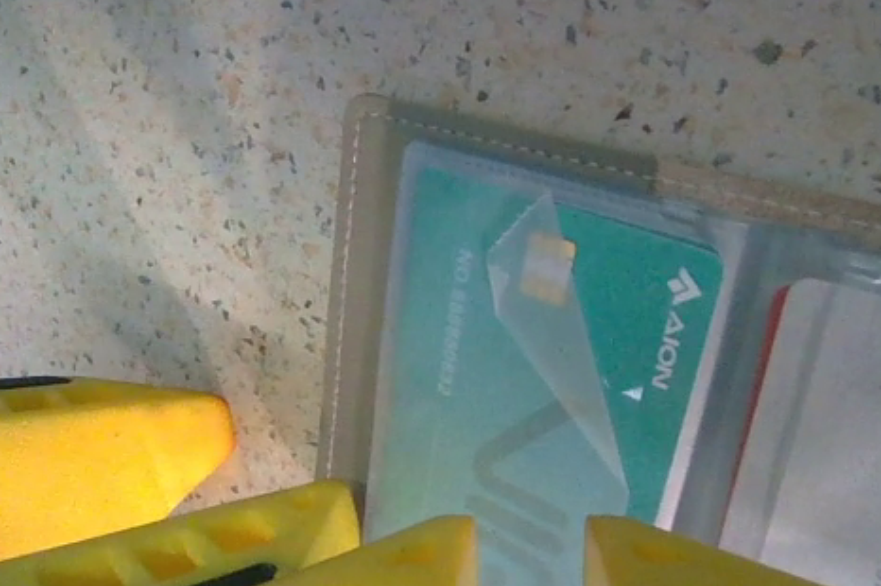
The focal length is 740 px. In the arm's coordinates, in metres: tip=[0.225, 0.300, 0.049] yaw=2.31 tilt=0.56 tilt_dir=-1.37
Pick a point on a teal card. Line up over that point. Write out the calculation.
Teal card: at (547, 326)
Going straight down, the gripper lands at: (616, 465)
Gap right in the picture ≈ -0.012 m
Gap up in the picture ≈ 0.022 m
Picture right, in the arm's axes = (cos(yaw), sin(yaw)) = (cos(2.31), sin(2.31)) = (-0.674, 0.739)
Picture up, in the arm's axes = (-sin(yaw), cos(yaw)) = (-0.739, -0.674)
Move = gap right * picture right + gap up * picture up = -0.012 * (-0.674, 0.739) + 0.022 * (-0.739, -0.674) = (-0.008, -0.024) m
New position = tip + move = (0.225, 0.300) + (-0.008, -0.024) = (0.217, 0.276) m
Distance to move = sqrt((-0.008)^2 + (-0.024)^2) = 0.025 m
Lined up to begin with (within 0.02 m)? 0.025 >= 0.02, so no
